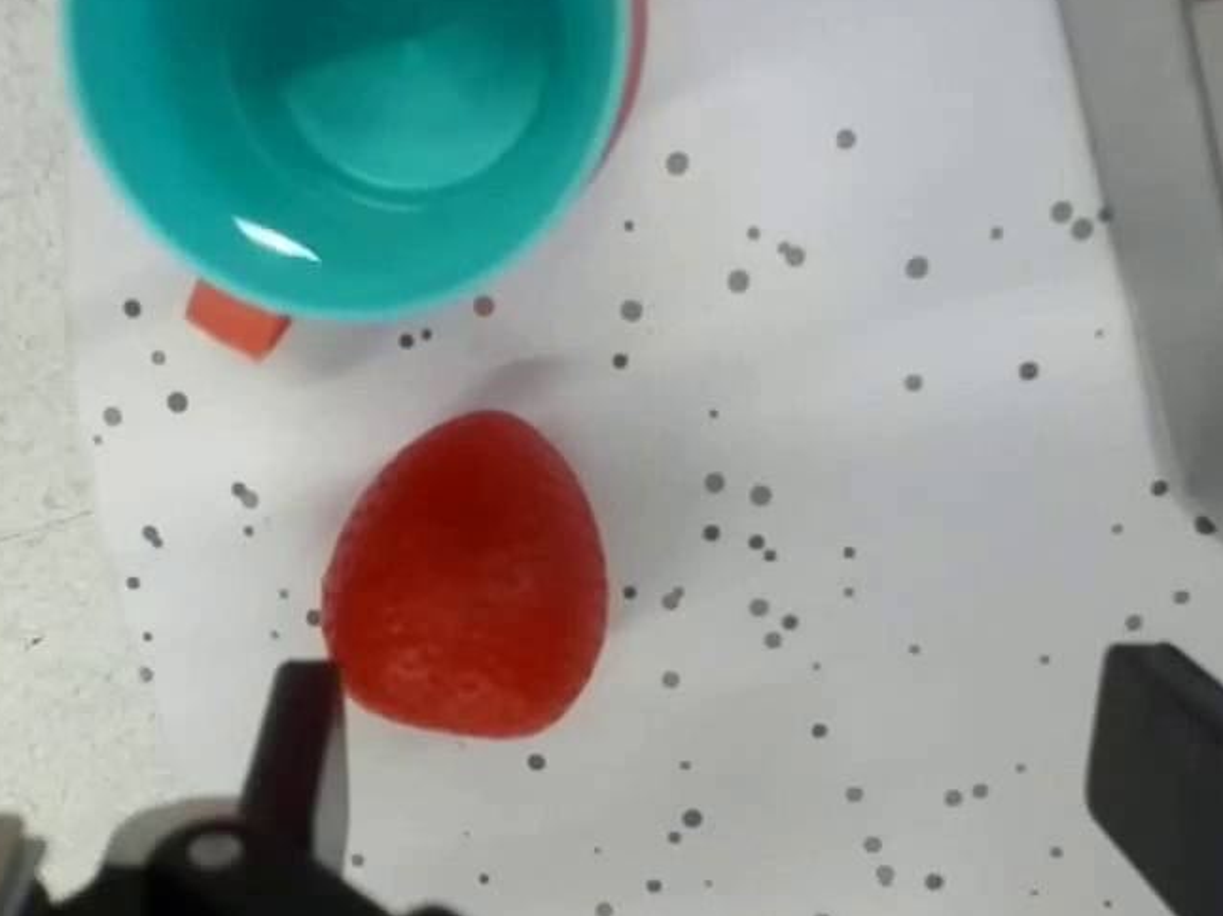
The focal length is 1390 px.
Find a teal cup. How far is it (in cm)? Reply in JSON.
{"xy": [358, 29], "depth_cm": 18.0}
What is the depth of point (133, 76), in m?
0.13
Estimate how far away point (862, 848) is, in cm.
23.2
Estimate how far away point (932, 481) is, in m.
0.21
